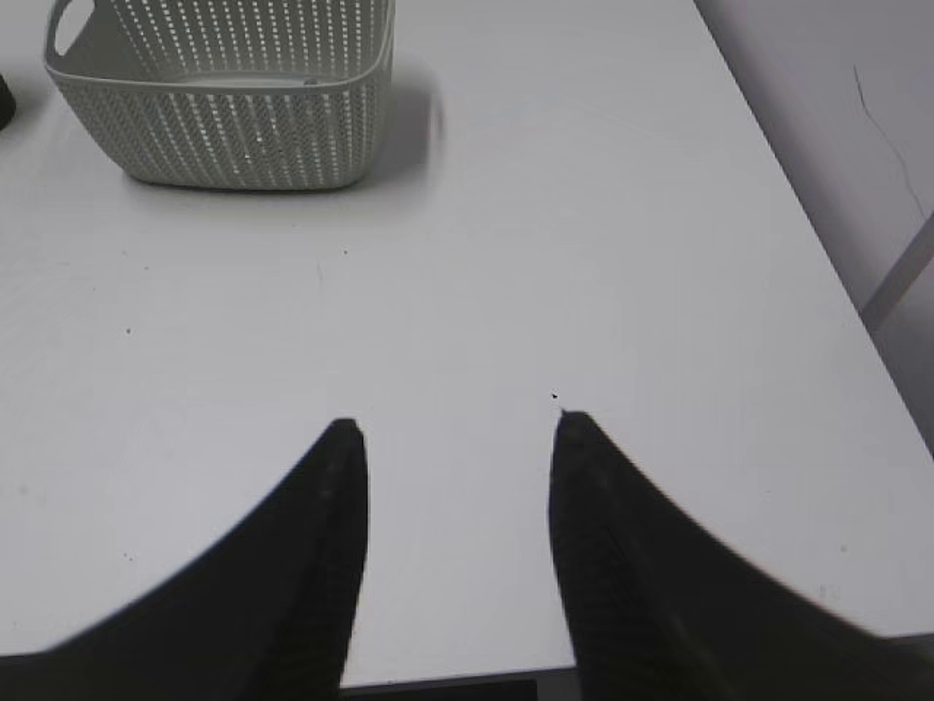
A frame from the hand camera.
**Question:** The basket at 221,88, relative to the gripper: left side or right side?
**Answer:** left

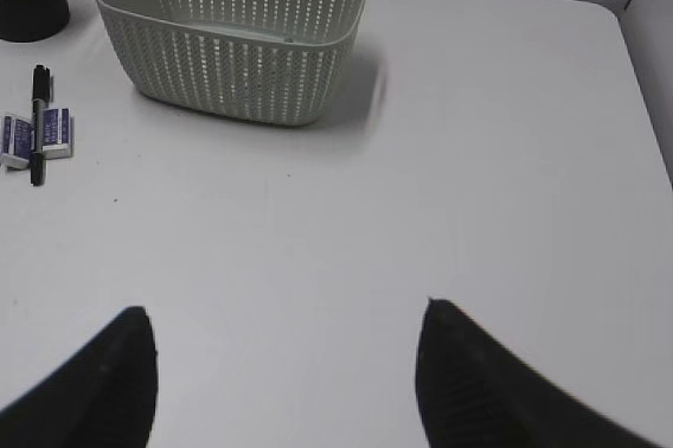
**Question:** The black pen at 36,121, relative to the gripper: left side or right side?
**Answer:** left

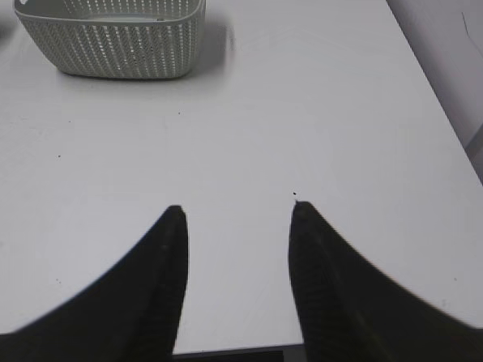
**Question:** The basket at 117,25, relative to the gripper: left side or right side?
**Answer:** left

